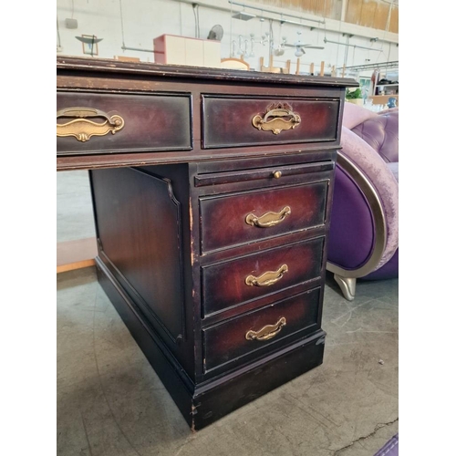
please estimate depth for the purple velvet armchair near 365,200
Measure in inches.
57.9
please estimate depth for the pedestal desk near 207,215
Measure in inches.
40.8
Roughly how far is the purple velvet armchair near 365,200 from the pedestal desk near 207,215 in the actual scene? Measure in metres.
0.665
